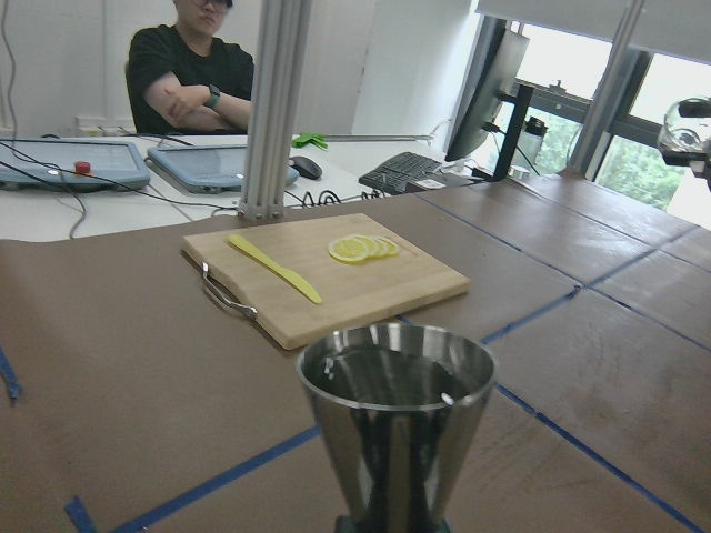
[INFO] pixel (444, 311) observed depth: 76.1 centimeters
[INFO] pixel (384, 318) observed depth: 69.7 centimeters
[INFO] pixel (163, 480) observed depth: 41.2 centimeters
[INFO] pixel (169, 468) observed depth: 42.3 centimeters
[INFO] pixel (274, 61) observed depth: 77.5 centimeters
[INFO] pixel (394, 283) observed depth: 78.4 centimeters
